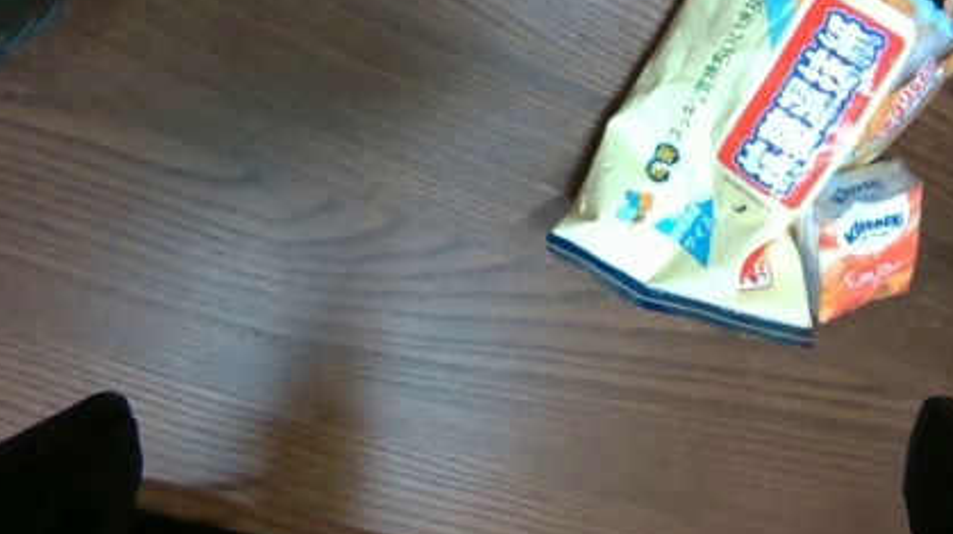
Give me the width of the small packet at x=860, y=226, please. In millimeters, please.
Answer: 53 millimeters
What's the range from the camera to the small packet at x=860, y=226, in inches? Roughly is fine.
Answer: 14 inches
